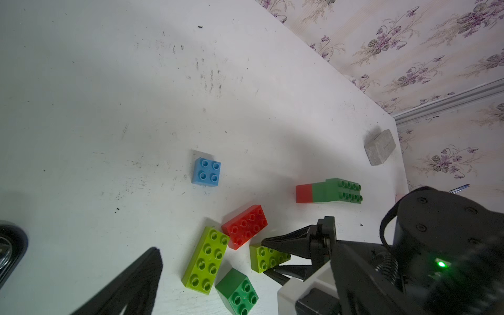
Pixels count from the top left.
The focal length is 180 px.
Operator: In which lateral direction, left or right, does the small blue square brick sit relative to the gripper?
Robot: left
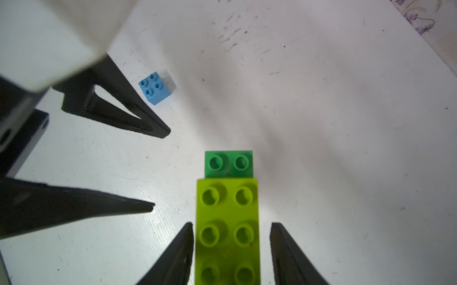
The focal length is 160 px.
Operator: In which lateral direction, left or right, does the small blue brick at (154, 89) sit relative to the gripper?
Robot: left
